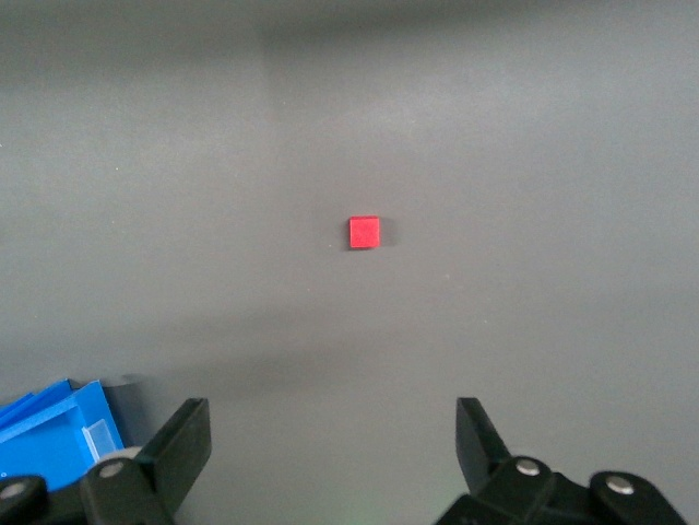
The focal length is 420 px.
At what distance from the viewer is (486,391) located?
609 mm

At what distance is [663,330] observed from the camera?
593 millimetres

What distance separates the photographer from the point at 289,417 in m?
0.61

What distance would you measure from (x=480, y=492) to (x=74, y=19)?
654 millimetres

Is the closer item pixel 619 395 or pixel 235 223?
pixel 235 223

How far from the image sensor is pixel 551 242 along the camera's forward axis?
22.31 inches

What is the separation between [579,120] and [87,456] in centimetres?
78.2

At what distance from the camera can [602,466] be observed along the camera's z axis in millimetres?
635

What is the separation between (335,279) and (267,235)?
109mm

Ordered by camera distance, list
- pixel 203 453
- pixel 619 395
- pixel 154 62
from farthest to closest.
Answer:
1. pixel 619 395
2. pixel 154 62
3. pixel 203 453

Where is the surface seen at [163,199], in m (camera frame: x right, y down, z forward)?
(-0.248, -0.085, 0.552)

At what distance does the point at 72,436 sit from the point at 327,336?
0.39 m

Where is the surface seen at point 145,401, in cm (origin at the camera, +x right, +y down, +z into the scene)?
(-30.0, 20.0, 60.9)

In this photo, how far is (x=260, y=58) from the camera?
1.703 ft

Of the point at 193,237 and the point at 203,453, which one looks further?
the point at 193,237

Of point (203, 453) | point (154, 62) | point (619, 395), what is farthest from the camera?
point (619, 395)

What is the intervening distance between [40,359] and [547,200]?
735 mm

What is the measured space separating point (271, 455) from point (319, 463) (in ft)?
0.24

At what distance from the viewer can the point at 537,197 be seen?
0.56 metres

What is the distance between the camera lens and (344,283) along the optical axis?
576 millimetres

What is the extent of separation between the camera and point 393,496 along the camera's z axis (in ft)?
2.11

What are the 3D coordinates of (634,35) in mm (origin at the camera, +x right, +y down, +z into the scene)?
(348, -282, 518)

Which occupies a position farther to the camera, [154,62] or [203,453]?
[154,62]
